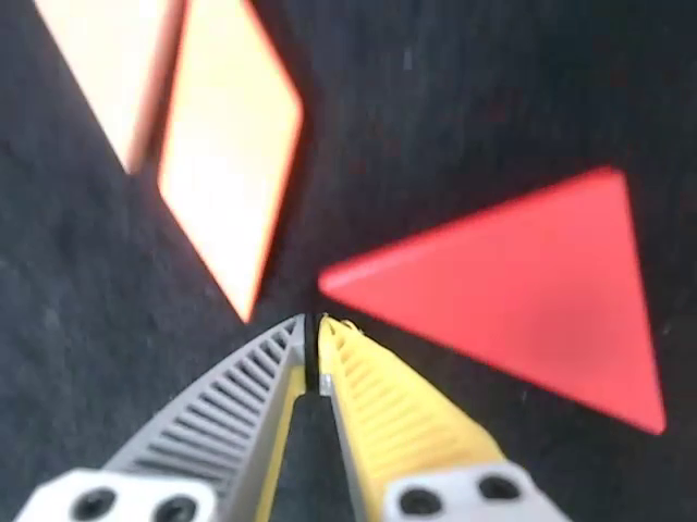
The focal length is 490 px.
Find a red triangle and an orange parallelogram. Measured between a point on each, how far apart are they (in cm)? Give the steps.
Red triangle: pixel (526, 285), depth ≈ 11.9 cm
Orange parallelogram: pixel (235, 111), depth ≈ 10.4 cm
Gap in the image plane ≈ 7.6 cm
Depth gap = 11.9 − 10.4 = 1.5 cm
Total distance = √(gap in the image plane² + depth gap²) = √(7.6² + 1.5²) = 7.7 cm
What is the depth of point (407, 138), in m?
0.112
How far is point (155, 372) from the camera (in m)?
0.130
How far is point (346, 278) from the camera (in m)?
0.118
